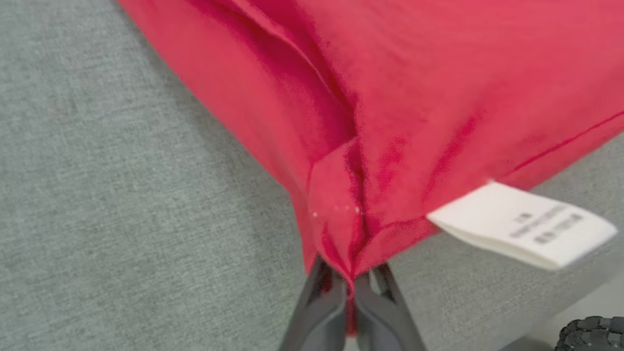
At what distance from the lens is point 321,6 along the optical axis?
138 millimetres

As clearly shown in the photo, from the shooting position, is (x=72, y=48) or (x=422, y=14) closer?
(x=72, y=48)

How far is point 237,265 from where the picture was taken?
12.8cm

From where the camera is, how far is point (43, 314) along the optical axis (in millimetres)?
112

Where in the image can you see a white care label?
(522, 223)

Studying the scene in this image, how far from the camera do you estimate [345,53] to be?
136 mm

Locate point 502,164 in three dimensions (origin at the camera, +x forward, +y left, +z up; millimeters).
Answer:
(135, -70, 4)

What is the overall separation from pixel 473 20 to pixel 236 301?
16.0 cm

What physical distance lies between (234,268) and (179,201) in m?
0.029

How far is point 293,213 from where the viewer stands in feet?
0.452

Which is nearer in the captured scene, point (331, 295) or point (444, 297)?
point (331, 295)

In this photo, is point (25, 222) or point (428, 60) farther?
point (428, 60)

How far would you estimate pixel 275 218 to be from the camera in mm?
136

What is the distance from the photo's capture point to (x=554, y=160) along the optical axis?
0.145 meters

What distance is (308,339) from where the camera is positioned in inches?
2.71

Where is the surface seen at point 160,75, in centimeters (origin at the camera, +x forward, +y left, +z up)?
(14.2, 5.5, 3.6)

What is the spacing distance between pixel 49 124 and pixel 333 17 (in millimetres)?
103
